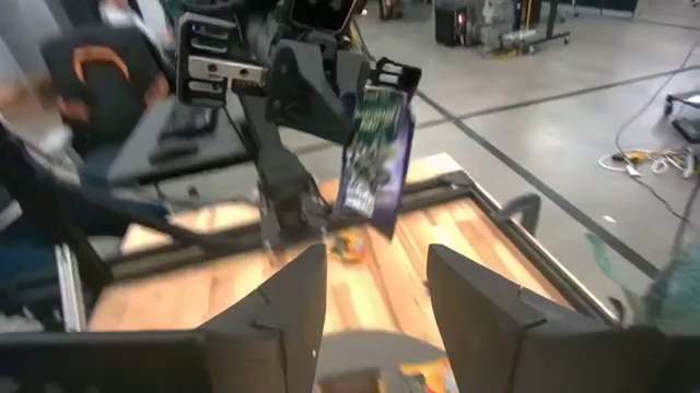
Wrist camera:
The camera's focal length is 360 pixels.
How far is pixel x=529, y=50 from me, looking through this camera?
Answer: Approx. 4.27 meters
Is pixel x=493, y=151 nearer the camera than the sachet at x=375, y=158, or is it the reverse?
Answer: The sachet at x=375, y=158
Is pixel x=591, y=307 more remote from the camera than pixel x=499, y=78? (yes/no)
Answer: No
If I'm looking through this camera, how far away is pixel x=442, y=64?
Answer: Approx. 4.25 meters
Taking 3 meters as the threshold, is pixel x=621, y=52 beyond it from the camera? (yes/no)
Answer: Yes
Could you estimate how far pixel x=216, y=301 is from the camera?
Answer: Approx. 0.58 meters
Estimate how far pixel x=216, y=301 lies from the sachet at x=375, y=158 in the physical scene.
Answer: Approx. 0.50 meters
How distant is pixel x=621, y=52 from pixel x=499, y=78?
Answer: Approx. 1.46 meters
